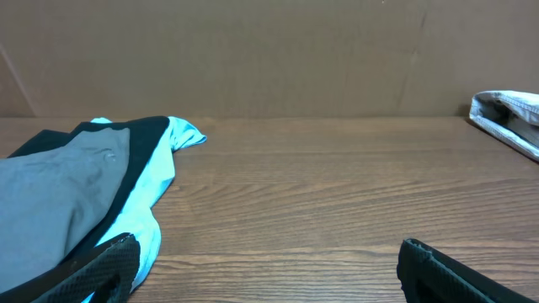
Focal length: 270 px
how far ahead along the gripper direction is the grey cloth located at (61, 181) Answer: 0.193 meters.
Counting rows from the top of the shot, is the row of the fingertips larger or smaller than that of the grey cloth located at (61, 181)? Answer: Larger.
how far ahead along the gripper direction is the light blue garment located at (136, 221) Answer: 0.178 meters.
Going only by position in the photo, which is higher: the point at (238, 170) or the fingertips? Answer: The point at (238, 170).
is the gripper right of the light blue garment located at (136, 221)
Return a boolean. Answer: True
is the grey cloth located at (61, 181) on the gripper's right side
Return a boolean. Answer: False
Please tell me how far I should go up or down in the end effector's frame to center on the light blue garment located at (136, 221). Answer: 0.140 meters down.
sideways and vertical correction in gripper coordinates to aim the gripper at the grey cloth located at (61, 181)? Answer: 0.240 meters left / 0.095 meters down.
